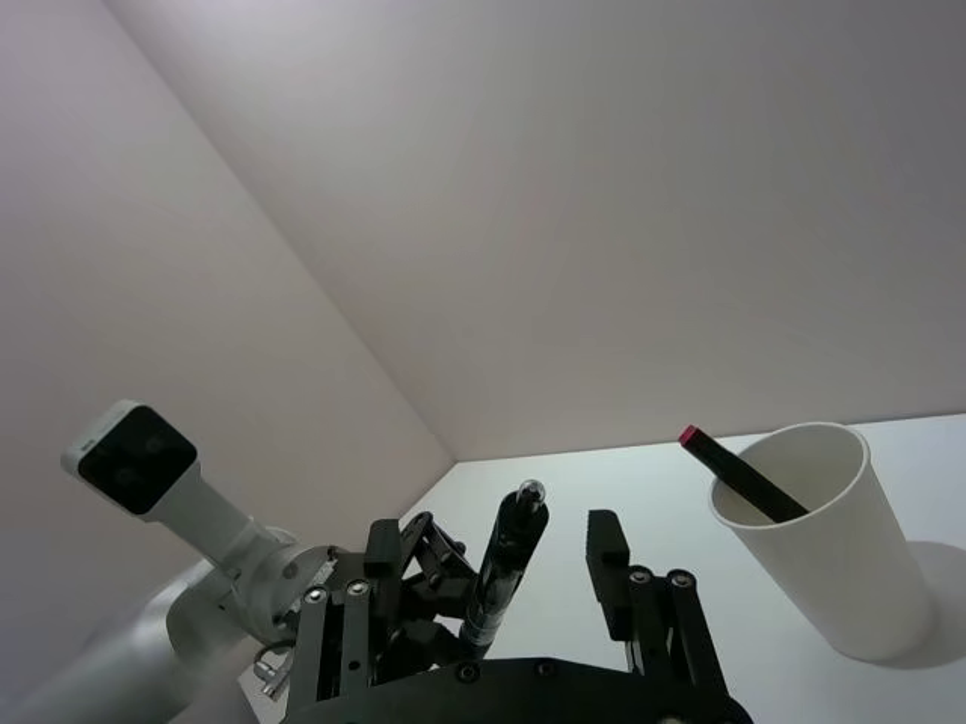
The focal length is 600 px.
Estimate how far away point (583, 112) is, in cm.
50.3
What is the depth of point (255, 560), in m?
0.339
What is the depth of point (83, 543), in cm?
71.6
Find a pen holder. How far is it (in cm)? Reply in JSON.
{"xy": [839, 558], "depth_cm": 29.3}
